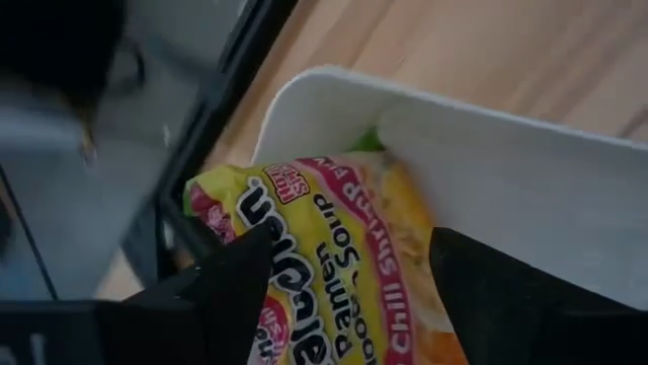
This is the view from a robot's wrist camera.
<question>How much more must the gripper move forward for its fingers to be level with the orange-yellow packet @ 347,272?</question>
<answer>0.4 in in the pointing direction.</answer>
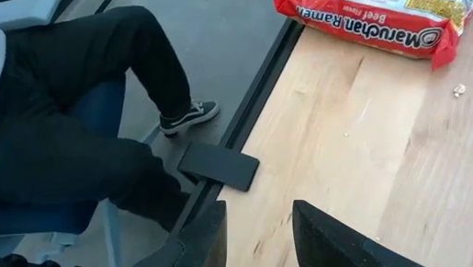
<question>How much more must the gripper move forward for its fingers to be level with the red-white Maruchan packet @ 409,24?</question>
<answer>4.7 in in the pointing direction.</answer>
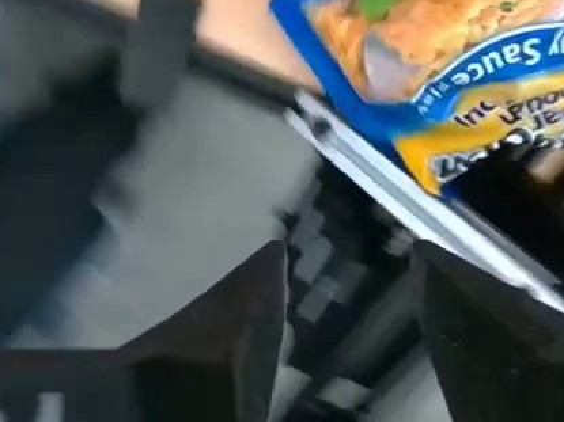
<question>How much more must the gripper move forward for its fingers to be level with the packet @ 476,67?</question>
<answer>2.8 in in the pointing direction.</answer>
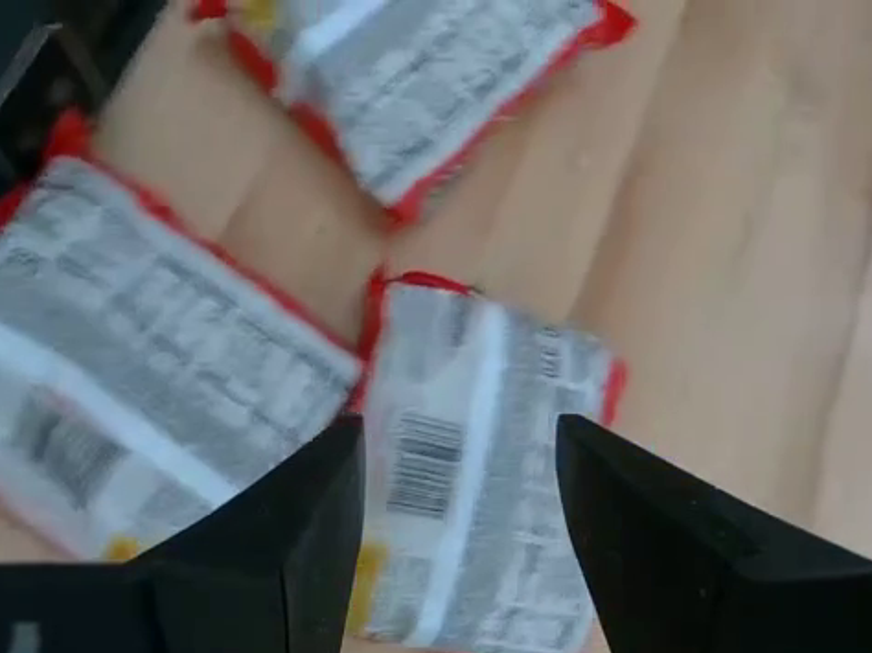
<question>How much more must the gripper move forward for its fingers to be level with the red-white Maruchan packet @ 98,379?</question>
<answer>1.9 in in the pointing direction.</answer>
